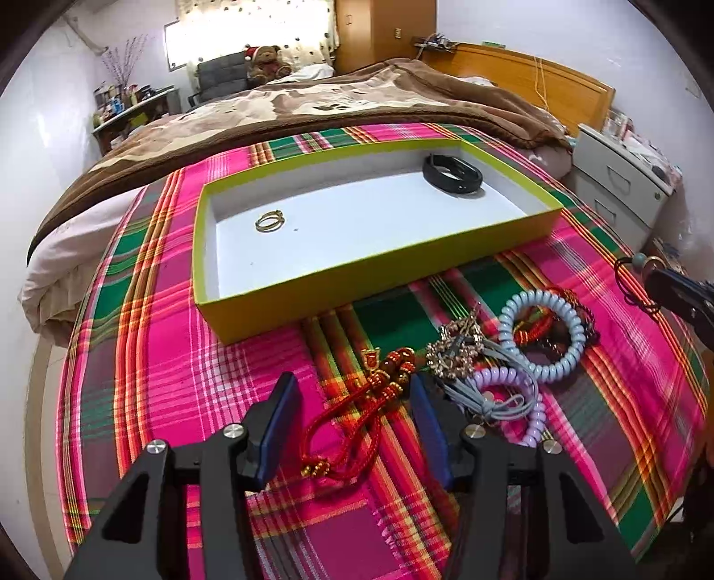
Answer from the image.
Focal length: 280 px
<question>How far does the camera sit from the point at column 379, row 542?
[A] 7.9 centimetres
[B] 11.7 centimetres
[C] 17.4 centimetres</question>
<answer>[A]</answer>
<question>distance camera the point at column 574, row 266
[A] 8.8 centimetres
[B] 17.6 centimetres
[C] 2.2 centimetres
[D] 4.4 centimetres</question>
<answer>[B]</answer>
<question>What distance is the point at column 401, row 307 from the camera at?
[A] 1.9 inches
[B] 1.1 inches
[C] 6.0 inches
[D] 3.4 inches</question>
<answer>[C]</answer>
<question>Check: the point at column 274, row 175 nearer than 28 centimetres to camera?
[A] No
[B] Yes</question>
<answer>[B]</answer>
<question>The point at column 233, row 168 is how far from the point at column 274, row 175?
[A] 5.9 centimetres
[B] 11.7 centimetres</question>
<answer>[B]</answer>
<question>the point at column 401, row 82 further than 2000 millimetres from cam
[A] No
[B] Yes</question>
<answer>[A]</answer>
